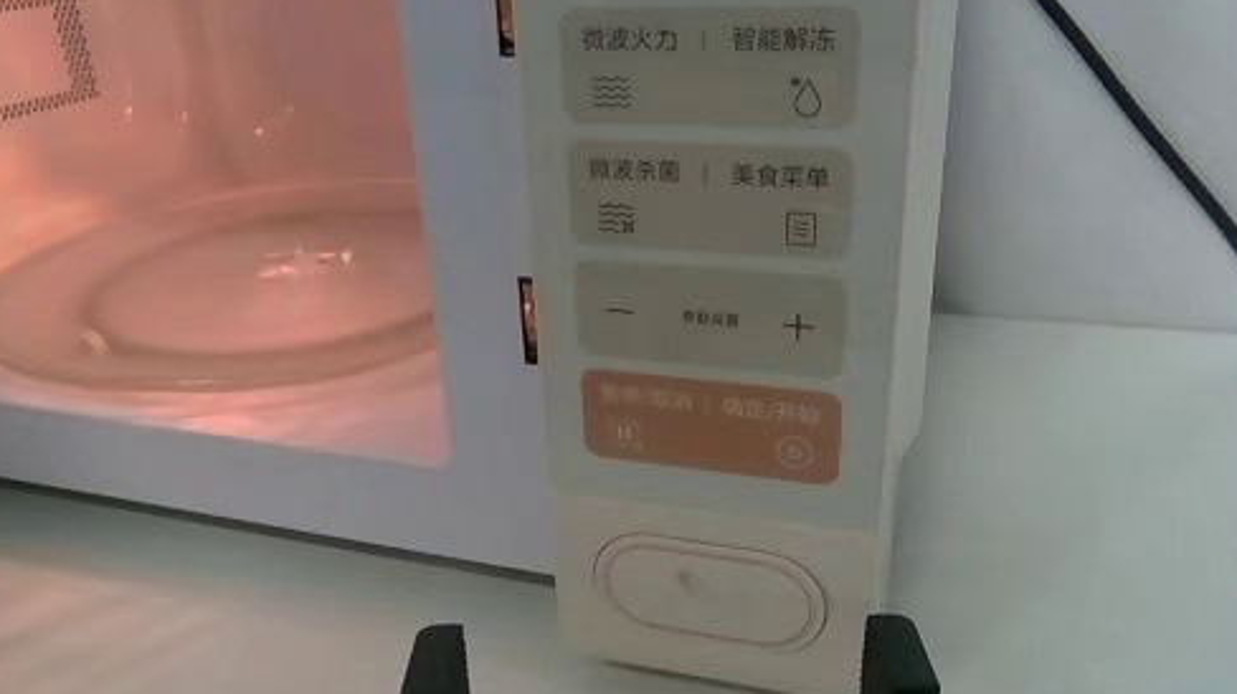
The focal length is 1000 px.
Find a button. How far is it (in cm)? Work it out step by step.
Position in the image: (733, 593)
Endpoints: (597, 570), (824, 610)
Apparent span = √((824 - 597)² + (610 - 570)²) = 230 px
True span ≈ 5.7 cm
Depth = focal length · true span / apparent span = 1000 · 5.7 / 230 = 24.8 cm
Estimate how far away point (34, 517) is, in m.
0.36
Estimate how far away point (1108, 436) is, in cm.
39.4
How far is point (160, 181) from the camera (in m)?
0.55
